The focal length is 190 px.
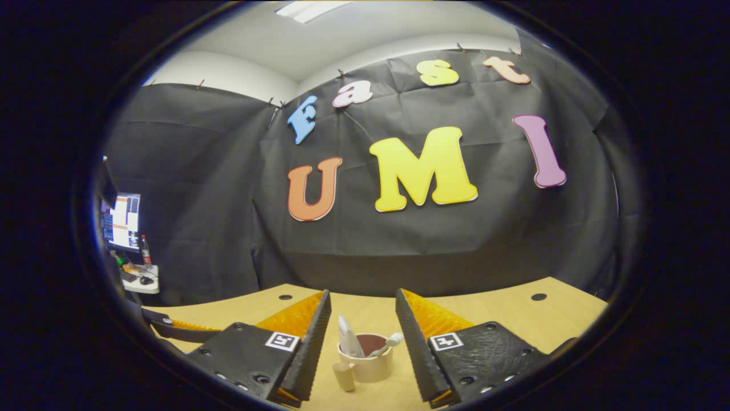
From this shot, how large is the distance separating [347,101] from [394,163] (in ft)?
1.87

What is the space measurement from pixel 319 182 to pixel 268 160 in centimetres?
54.0

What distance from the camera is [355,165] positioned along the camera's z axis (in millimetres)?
773

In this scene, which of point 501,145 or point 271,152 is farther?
point 271,152

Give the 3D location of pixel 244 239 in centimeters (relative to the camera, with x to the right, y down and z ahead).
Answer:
(-80.2, 21.8, 99.2)

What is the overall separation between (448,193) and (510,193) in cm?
21.6

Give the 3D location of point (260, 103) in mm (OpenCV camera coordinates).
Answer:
(-905, -1035, 1104)

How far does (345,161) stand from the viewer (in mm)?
800

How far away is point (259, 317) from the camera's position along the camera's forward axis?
0.40 metres

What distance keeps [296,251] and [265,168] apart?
0.68 meters

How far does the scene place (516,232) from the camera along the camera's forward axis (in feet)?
1.37

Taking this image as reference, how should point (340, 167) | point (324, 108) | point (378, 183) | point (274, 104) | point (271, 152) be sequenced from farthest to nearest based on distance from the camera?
point (274, 104) > point (271, 152) > point (324, 108) > point (340, 167) > point (378, 183)

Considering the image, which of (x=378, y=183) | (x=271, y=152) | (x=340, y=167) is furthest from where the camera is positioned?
(x=271, y=152)

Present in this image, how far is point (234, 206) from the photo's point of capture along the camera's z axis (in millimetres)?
968

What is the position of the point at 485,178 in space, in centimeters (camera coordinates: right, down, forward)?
(38.7, -11.7, 49.5)

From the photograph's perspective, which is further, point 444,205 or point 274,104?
point 274,104

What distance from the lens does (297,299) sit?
58.9 cm

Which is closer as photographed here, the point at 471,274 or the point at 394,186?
the point at 471,274

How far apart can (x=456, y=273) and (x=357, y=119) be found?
86.6 centimetres

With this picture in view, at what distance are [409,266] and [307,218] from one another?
520 mm

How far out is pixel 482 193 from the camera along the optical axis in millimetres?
496

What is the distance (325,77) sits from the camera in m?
1.62

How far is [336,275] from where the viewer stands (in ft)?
2.26
